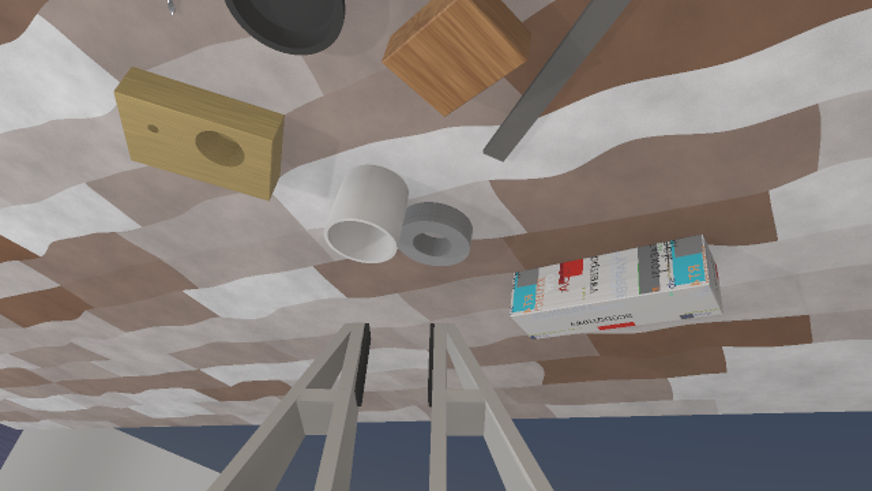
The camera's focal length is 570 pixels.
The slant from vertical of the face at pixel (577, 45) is 90°.
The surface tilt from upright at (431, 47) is 90°.
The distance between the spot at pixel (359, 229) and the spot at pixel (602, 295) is 19 centimetres.
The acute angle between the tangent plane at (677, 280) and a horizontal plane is 90°.
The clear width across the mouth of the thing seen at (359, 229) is 5 centimetres.
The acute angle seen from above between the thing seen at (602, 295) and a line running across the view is 33°.
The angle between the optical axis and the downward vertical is 55°.
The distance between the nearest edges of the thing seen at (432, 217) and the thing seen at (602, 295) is 6 centimetres.
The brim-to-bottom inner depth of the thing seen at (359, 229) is 5 centimetres.
